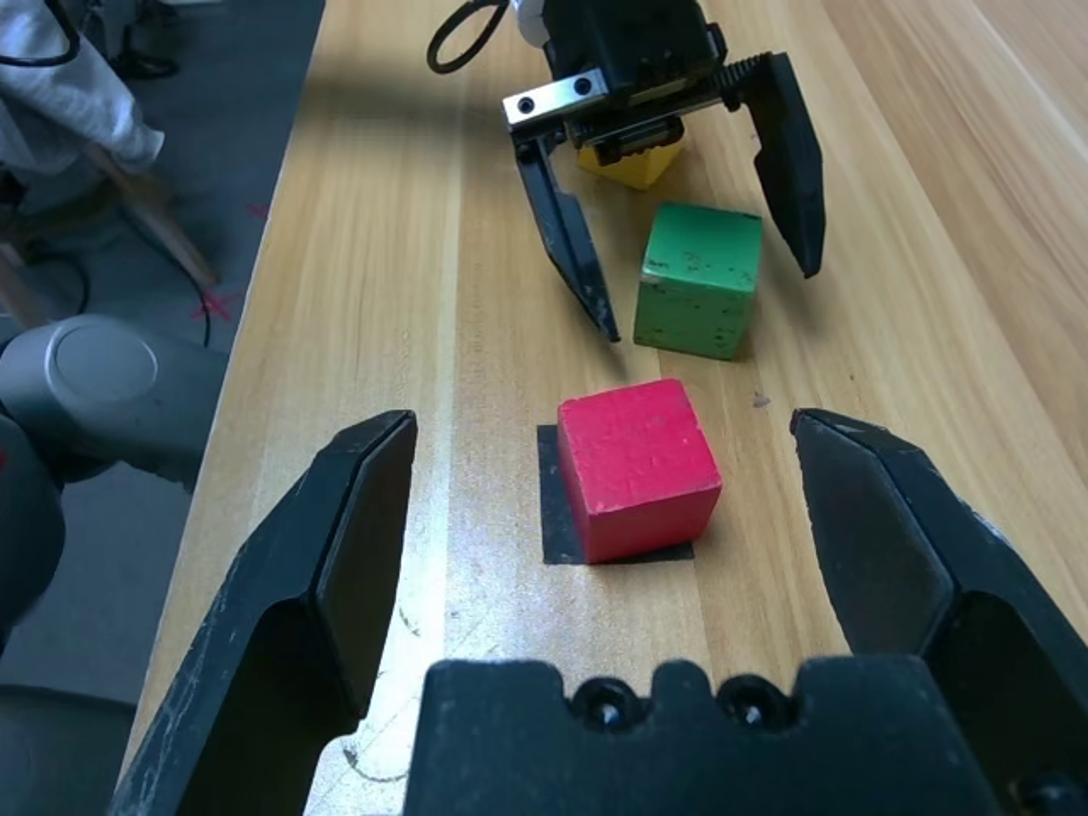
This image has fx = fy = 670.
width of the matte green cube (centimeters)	4.0
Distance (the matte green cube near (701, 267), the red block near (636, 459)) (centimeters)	8.5
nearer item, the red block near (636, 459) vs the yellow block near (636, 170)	red block
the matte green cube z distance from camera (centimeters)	24.3
